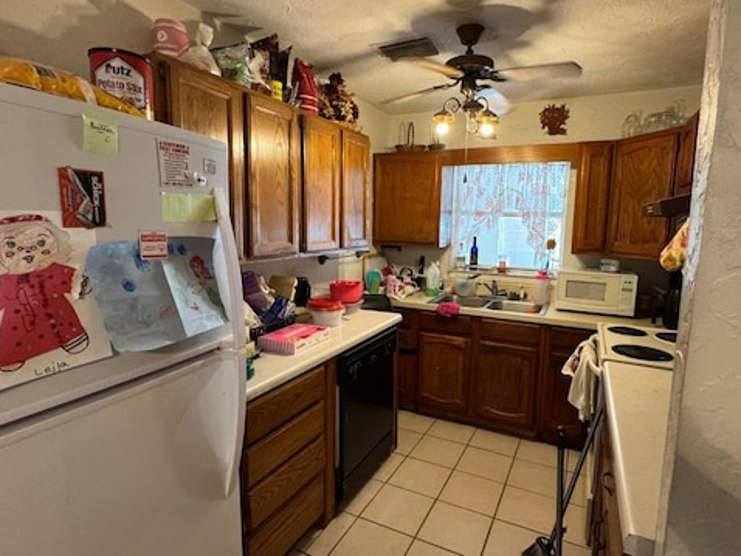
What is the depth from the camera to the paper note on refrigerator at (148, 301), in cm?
92.9
